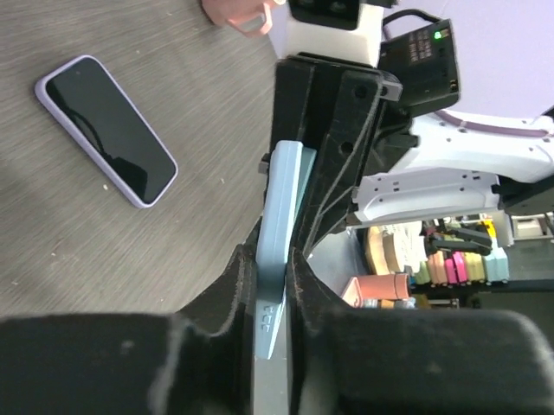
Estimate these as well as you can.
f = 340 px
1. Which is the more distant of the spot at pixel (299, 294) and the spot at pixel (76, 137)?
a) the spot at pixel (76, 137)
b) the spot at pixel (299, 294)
a)
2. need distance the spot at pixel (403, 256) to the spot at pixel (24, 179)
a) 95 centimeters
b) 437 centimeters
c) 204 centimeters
a)
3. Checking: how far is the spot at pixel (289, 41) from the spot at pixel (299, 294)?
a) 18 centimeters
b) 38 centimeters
a)
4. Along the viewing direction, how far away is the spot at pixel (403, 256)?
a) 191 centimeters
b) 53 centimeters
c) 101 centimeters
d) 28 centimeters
c)
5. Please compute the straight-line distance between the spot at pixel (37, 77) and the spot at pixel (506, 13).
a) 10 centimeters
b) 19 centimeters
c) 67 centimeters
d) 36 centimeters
c)
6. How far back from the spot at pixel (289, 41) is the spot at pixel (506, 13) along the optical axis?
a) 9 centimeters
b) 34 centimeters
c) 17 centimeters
b)
